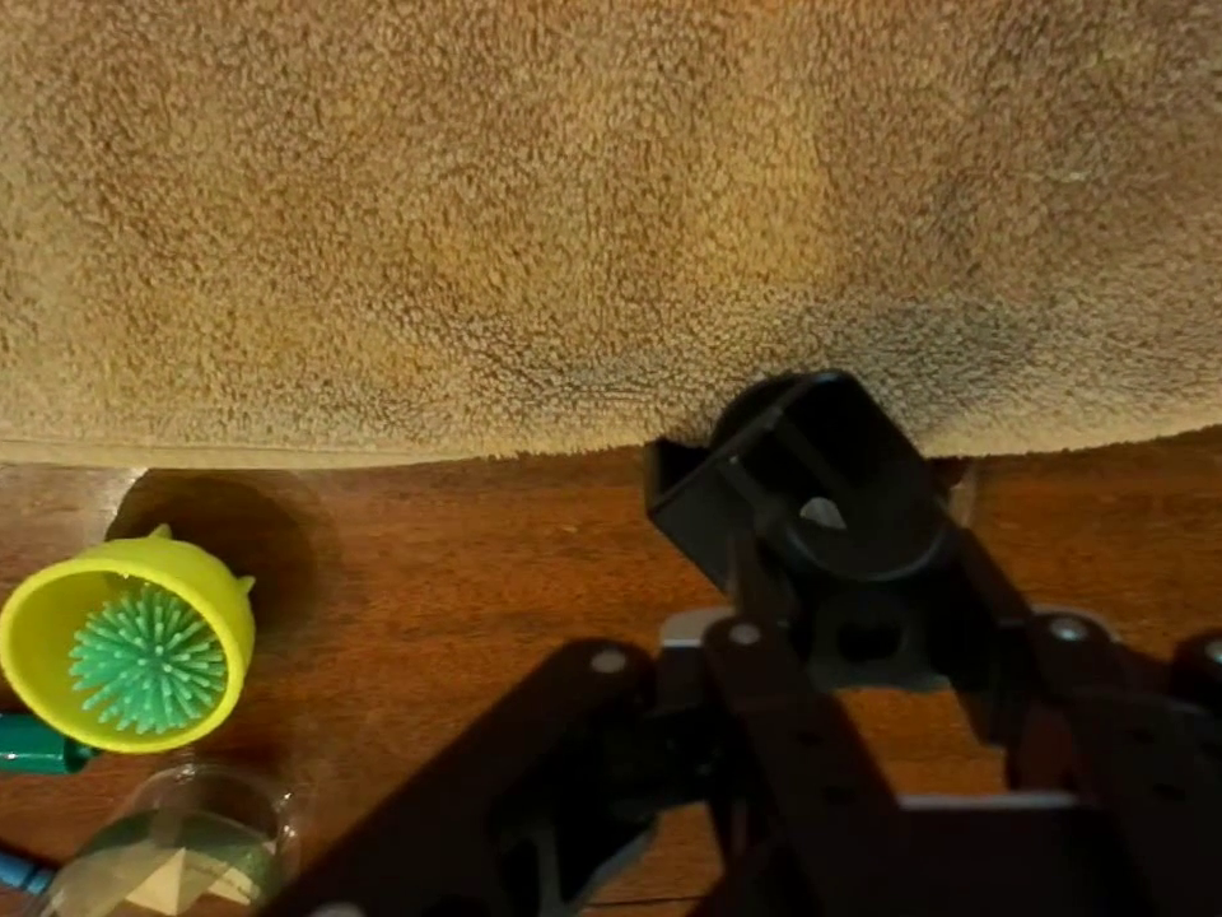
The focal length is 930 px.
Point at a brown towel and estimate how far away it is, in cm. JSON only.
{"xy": [285, 231], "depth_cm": 22.7}
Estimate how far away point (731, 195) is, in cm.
23.2
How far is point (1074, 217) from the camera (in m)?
0.241
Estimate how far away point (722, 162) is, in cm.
22.9
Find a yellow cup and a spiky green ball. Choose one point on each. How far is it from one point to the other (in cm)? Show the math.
Yellow cup: at (65, 594), depth ≈ 23.7 cm
Spiky green ball: at (150, 660), depth ≈ 24.3 cm
Gap in the image plane ≈ 2.6 cm
Depth gap = 24.3 − 23.7 = 0.6 cm
Straight-line distance = √(gap in the image plane² + depth gap²) = √(2.6² + 0.6²) = 2.7 cm
